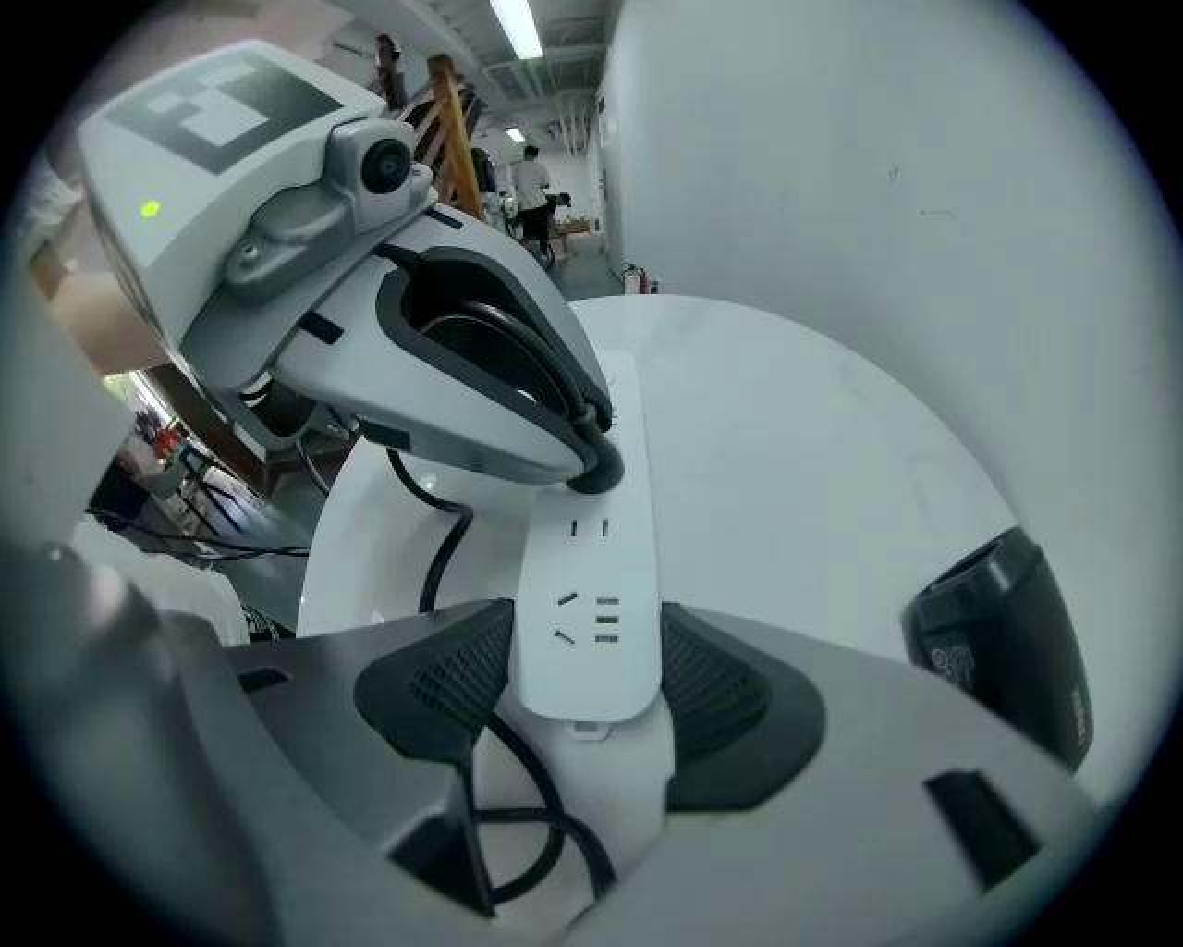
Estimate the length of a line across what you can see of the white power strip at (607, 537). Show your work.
Physical span ≈ 4.8 cm
Edges: (527, 537), (655, 537)
Apparent span = 655 - 527 = 128 px
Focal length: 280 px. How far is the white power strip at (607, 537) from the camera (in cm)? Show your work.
Distance = focal length * physical span / apparent span = 280 * 4.8 / 128 = 10.5 cm
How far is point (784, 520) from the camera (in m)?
0.140
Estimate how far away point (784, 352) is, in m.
0.235
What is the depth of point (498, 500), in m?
0.163
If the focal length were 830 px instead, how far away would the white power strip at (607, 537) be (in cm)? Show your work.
Distance = focal length * physical span / apparent span = 830 * 4.8 / 128 = 31.1 cm
